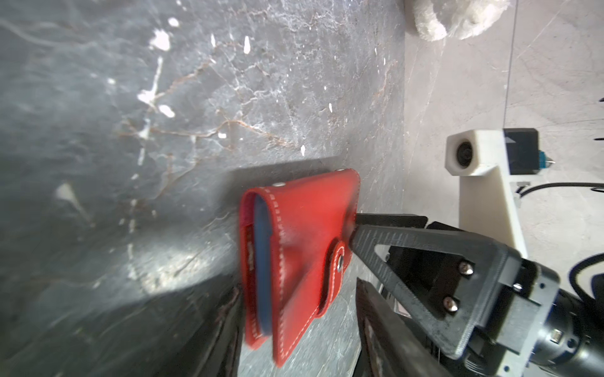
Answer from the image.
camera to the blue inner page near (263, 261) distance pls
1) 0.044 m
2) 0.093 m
2) 0.093 m
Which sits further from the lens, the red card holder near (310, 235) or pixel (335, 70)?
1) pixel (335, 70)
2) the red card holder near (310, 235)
1) pixel (335, 70)
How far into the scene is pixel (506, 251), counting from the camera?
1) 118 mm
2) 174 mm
1) 118 mm
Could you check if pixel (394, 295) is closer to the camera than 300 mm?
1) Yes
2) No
1) Yes
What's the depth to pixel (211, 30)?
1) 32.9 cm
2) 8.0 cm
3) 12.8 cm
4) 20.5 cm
2) 8.0 cm
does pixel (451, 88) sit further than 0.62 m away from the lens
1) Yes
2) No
2) No
